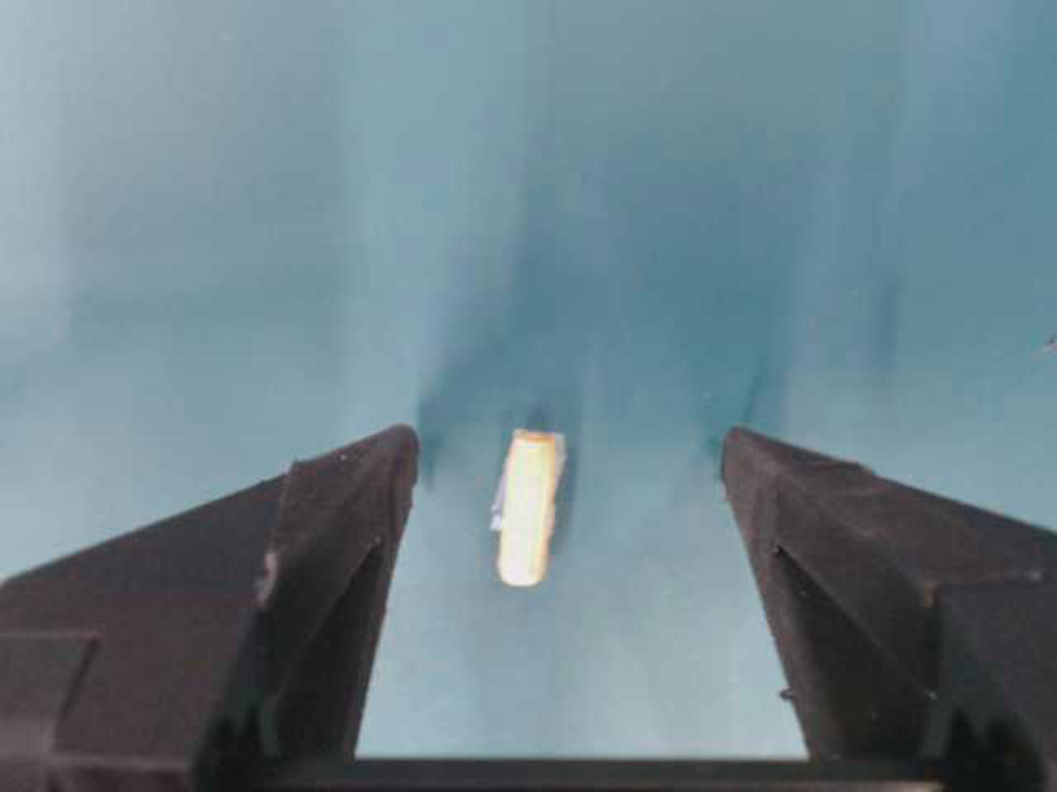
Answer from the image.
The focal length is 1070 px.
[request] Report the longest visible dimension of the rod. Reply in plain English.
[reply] Lengthwise, the rod comes in at around 2.5 centimeters.
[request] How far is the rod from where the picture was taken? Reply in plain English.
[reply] Measured from the camera, the rod is 16.0 centimeters away.
